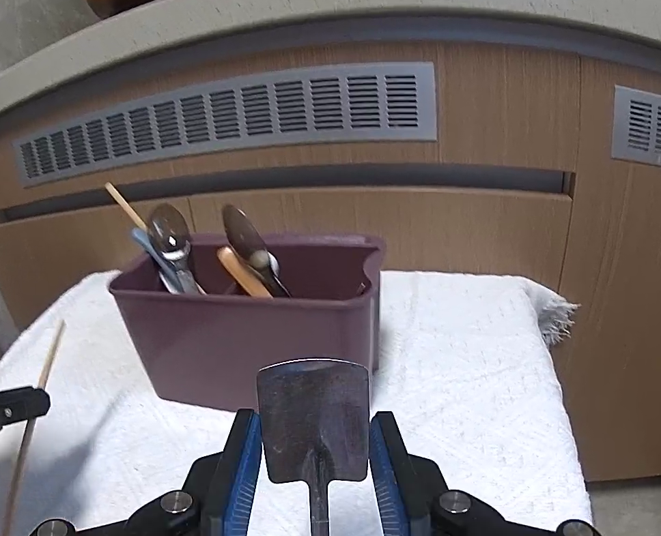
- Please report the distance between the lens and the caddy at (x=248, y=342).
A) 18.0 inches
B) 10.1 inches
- B
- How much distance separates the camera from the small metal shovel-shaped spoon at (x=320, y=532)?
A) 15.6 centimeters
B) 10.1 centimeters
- B
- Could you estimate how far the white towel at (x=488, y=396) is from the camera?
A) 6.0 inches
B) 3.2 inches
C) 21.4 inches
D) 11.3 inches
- D
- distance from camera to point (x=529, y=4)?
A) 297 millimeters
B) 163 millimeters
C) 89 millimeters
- A
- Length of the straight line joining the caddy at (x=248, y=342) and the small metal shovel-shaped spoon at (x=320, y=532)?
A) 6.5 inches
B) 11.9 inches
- A
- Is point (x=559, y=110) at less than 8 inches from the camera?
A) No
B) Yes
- A
